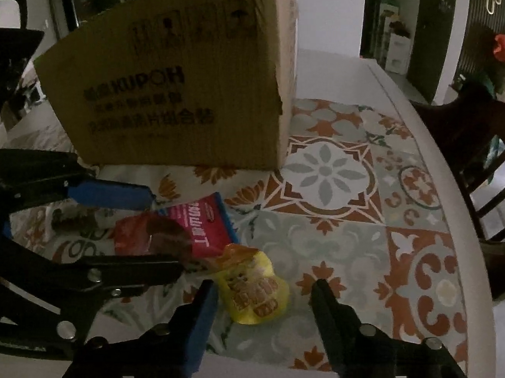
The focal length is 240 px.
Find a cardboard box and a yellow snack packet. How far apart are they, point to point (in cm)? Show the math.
Cardboard box: pixel (183, 74), depth ~ 12.1 cm
Yellow snack packet: pixel (251, 291), depth ~ 11.5 cm
Gap across the image ~ 13.5 cm
Depth gap = 12.1 - 11.5 = 0.6 cm
Distance = sqrt(gap across the image**2 + depth gap**2) = sqrt(13.5**2 + 0.6**2) = 13.5 cm
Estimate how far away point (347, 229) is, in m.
0.153
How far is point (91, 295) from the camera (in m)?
0.071
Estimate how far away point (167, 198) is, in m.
0.177
